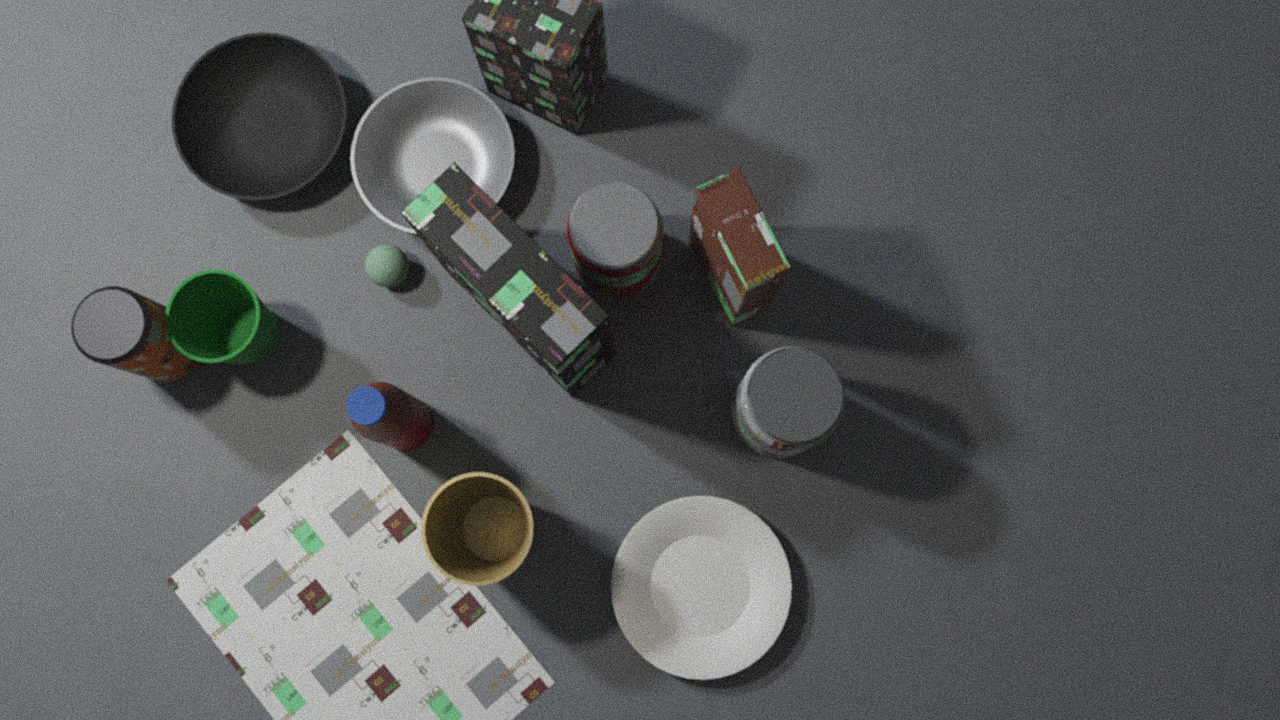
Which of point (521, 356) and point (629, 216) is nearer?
point (629, 216)

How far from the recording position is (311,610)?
3.364ft

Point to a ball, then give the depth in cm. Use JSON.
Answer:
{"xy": [387, 265], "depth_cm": 103.2}

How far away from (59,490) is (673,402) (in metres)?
0.569

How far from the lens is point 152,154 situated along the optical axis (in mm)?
1089

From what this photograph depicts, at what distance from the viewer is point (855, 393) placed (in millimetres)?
1052

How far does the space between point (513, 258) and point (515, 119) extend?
27.1cm

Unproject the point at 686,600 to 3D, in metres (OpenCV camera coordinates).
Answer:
(0.042, 0.216, 1.021)

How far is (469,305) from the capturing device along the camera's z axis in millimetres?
1066

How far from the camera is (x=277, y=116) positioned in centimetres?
109.0

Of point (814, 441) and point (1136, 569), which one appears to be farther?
point (1136, 569)

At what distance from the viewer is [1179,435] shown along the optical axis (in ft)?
3.428

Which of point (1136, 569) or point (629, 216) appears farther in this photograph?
point (1136, 569)

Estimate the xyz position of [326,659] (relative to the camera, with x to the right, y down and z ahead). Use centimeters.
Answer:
(-28.1, 26.8, 101.9)

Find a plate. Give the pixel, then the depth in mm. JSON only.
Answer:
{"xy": [701, 587], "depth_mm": 1023}

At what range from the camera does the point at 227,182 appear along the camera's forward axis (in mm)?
1063

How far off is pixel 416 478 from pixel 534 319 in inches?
10.19

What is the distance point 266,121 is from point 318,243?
131 millimetres

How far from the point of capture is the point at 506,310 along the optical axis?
86.4 cm
